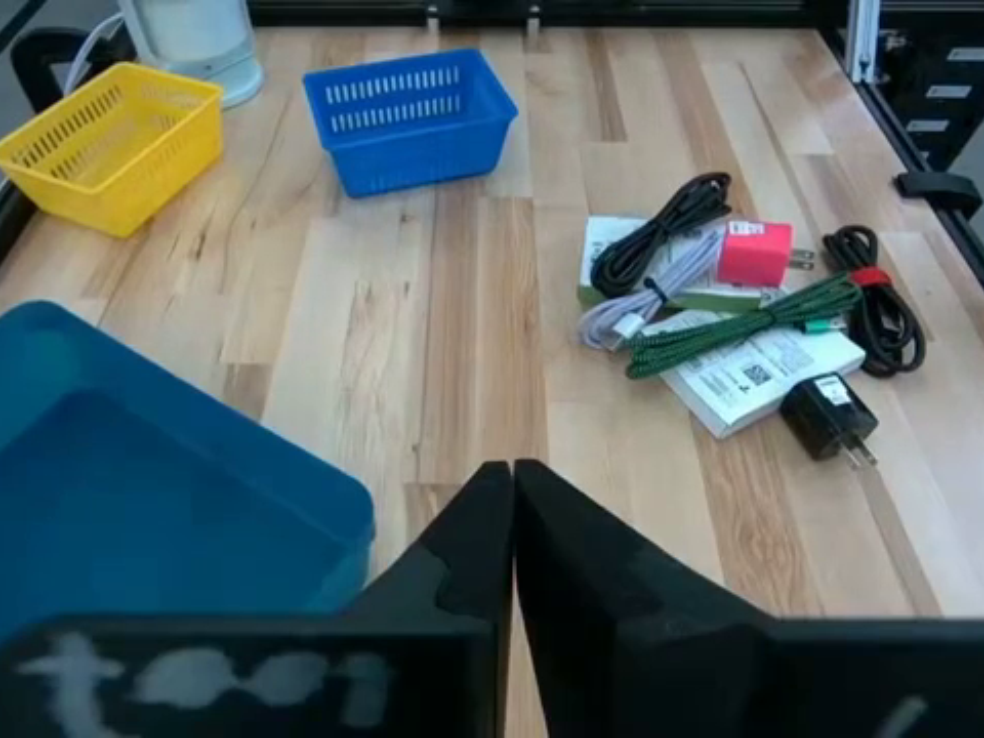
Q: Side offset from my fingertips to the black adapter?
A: 19.6 centimeters right
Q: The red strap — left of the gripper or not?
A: nope
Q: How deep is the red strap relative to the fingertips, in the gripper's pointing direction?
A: approx. 34.1 centimeters
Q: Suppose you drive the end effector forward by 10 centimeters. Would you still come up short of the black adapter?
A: yep
